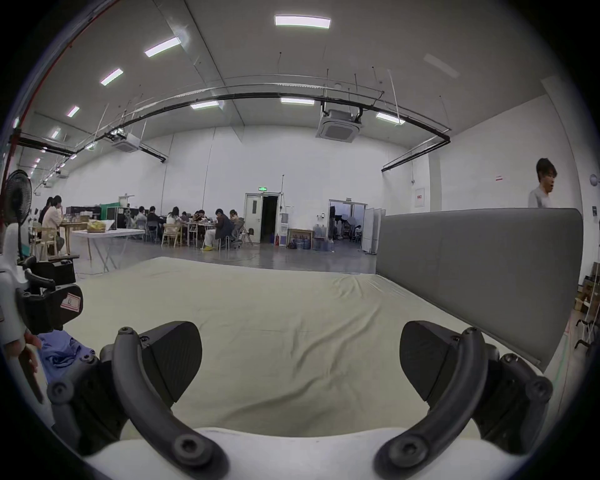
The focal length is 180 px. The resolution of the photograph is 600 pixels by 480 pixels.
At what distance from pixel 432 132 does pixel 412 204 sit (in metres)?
4.769

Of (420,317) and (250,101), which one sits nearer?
(420,317)

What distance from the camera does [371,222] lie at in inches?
263.81

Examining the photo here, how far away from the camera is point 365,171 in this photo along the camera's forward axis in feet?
24.094

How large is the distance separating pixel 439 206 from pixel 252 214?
8.262 metres

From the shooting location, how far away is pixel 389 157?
732.9 centimetres

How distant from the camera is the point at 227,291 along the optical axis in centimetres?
83.1

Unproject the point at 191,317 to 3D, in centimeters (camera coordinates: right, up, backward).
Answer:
(-39.8, -28.2, -53.4)

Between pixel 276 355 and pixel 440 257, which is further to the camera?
pixel 440 257

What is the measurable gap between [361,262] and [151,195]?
32.163 feet

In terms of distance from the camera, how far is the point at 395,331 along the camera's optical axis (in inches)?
21.25

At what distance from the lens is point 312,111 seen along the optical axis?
576.8cm

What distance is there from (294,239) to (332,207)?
2.285m

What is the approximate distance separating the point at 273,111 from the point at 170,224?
562.0cm

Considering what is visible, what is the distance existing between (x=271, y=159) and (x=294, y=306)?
293.08 inches

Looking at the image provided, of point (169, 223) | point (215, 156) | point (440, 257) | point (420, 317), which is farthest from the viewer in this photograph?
point (215, 156)

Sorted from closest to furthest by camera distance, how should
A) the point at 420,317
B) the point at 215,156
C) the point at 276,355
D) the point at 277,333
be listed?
the point at 276,355
the point at 277,333
the point at 420,317
the point at 215,156

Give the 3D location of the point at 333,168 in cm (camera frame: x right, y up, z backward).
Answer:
(146.2, 311.3, -726.5)

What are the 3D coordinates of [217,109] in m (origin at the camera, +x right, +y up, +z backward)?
(-3.264, 5.221, -5.327)

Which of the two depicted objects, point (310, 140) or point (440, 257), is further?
point (310, 140)

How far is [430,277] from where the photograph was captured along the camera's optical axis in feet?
2.612

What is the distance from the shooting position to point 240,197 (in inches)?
280.44

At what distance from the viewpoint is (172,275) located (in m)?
0.926
